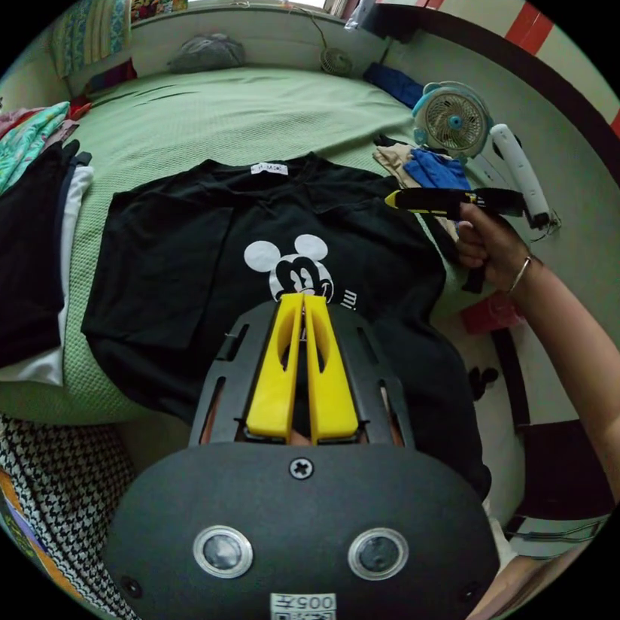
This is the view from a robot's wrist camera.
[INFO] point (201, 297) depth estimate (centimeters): 24.1
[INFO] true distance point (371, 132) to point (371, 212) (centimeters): 33.6
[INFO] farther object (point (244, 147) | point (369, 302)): point (244, 147)
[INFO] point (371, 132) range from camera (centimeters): 44.7
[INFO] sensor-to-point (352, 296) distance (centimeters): 28.9
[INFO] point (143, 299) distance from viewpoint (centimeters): 22.1
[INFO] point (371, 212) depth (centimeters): 34.9
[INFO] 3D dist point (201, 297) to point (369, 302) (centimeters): 22.8
